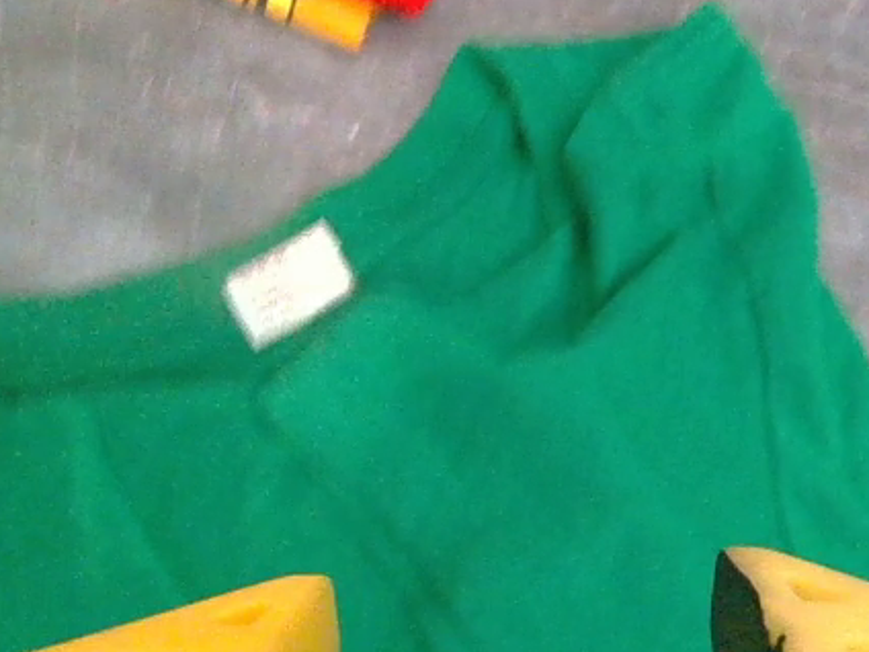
**Does a rightward nudge carry the green t-shirt @ (589,376) toward the centre or away from the centre of the image? Return JSON.**
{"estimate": "away from the centre"}

**Is the horizontal gap from the green t-shirt @ (589,376) to the left edge bigger than half the image width? Return JSON.**
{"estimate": "yes"}

